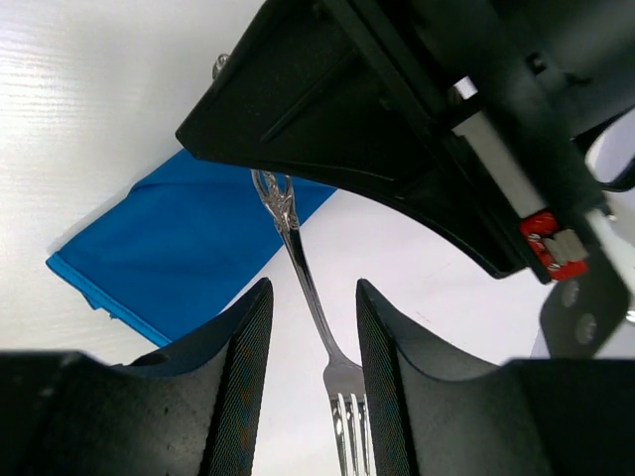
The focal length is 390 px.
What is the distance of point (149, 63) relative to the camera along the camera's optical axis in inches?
8.77

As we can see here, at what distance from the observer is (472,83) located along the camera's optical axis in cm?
8.6

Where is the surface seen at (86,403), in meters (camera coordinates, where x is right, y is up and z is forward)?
(-0.021, -0.015, 0.035)

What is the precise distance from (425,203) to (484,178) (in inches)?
0.86

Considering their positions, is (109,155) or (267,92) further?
(109,155)

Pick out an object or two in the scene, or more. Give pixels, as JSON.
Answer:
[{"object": "silver fork", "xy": [303, 268]}]

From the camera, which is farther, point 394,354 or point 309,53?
point 309,53

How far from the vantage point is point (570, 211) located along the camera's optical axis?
0.088 metres

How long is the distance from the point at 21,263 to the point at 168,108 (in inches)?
4.93

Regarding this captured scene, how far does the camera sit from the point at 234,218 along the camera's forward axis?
26.4 cm

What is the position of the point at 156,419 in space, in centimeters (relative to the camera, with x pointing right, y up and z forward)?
(-2.1, -2.4, 5.0)

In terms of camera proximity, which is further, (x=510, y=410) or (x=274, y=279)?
(x=274, y=279)

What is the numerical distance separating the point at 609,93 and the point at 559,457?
8.8cm

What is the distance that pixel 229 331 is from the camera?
8.9cm

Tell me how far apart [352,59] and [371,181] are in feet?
0.115

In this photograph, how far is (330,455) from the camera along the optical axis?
17.02 inches

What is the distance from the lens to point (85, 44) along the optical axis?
206 mm

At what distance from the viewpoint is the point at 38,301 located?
23.6 cm
